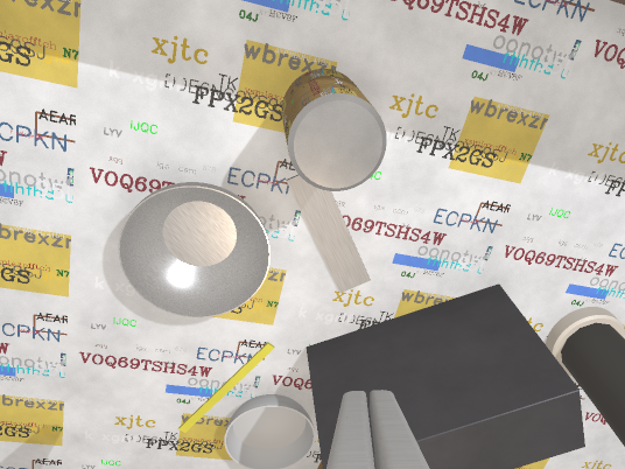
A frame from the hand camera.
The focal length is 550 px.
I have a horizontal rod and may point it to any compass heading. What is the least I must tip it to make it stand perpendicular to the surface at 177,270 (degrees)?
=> 56 degrees
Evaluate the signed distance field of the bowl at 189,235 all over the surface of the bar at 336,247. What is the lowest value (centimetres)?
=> 4 centimeters
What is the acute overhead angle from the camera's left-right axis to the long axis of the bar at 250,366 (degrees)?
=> 47 degrees
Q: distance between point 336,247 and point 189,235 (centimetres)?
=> 15 centimeters
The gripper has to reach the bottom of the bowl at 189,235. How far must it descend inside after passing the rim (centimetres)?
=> 4 centimeters
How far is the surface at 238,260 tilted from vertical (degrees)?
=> 54 degrees
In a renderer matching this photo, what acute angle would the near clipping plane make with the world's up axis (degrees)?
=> 64 degrees
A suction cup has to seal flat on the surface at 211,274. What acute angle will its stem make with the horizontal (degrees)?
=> 56 degrees
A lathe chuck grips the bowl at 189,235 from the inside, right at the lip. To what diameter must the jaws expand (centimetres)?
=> 13 centimeters
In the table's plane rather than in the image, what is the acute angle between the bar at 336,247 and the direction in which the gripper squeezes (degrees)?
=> 69 degrees
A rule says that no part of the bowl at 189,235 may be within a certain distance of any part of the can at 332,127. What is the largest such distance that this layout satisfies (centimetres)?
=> 6 centimeters
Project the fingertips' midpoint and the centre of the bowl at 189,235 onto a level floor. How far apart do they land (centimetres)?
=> 16 centimeters
